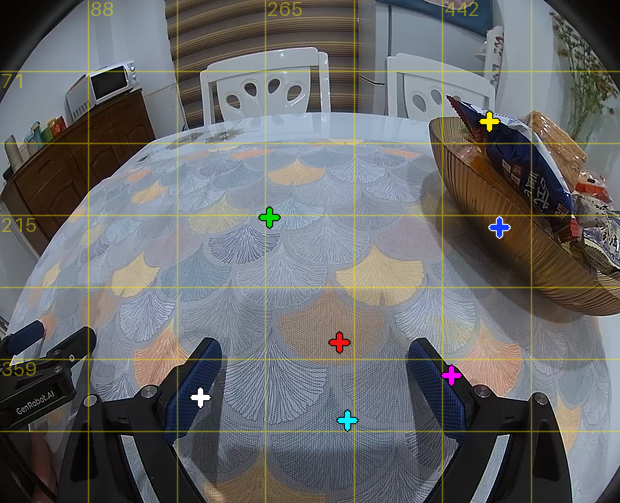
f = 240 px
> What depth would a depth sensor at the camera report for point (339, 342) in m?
0.123
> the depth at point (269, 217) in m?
0.190
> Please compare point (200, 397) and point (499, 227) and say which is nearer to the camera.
point (200, 397)
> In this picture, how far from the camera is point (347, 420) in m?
0.097
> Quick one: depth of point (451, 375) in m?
0.075
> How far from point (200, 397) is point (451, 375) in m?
0.101
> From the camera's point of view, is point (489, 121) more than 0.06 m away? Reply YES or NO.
YES
